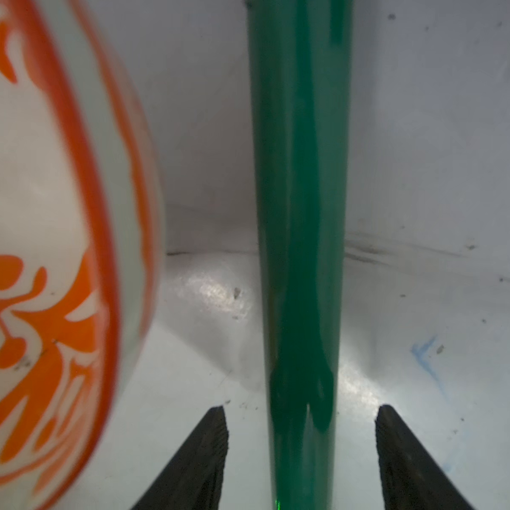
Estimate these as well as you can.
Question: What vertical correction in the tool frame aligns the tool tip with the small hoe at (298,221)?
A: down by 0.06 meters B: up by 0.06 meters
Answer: B

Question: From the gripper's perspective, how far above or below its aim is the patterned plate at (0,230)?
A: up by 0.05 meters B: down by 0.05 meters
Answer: A

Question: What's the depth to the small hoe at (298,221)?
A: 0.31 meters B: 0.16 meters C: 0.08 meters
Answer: C

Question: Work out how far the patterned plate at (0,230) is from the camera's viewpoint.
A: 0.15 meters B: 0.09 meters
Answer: B

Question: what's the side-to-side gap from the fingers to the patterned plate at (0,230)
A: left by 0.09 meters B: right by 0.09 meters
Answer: A

